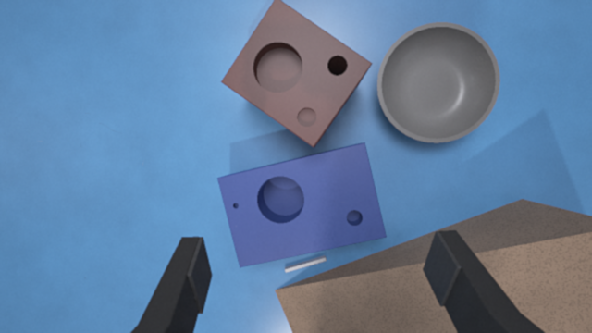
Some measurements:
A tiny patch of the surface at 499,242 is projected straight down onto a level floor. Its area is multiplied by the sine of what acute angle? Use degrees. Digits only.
0
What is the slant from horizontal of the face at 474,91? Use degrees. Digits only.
42
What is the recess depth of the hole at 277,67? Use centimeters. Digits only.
1
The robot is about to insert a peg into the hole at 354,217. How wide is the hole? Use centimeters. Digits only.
1
